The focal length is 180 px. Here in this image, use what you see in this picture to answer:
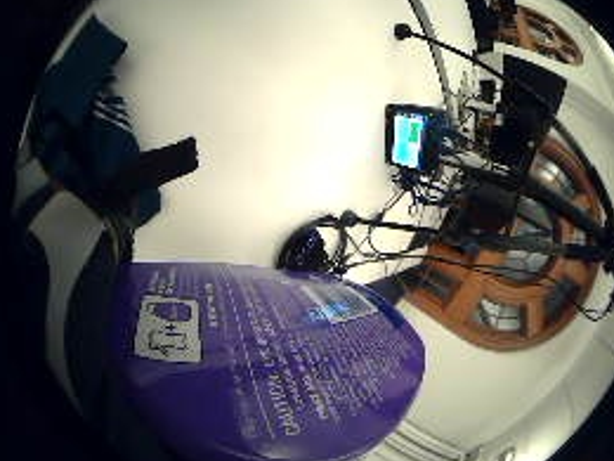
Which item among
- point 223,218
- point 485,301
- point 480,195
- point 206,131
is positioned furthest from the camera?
point 485,301

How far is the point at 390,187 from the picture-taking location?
0.42m

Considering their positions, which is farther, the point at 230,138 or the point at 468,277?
the point at 468,277

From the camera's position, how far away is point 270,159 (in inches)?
8.47

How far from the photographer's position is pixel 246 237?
0.821 feet

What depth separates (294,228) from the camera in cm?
29.6

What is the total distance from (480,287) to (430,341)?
797 millimetres

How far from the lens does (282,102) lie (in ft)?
0.60

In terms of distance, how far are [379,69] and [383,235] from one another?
0.46 m

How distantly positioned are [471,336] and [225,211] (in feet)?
7.99

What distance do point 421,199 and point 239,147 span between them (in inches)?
15.93

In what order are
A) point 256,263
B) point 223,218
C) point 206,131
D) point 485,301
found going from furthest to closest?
point 485,301 → point 256,263 → point 223,218 → point 206,131

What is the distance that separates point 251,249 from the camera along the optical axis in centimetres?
26.5

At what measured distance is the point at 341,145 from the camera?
0.27 m

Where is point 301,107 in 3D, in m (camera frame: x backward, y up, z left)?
(-0.198, 0.157, 0.012)

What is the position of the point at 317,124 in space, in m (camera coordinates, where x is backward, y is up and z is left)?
(-0.224, 0.149, -0.011)

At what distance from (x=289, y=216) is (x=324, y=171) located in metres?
0.09

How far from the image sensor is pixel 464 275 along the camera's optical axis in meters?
1.50

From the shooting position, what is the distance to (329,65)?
0.18m

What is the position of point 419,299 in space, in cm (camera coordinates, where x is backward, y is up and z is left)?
(-185.6, -87.9, -134.6)

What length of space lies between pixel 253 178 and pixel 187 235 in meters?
0.11

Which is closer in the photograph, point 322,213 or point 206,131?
point 206,131

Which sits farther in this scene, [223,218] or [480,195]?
[480,195]
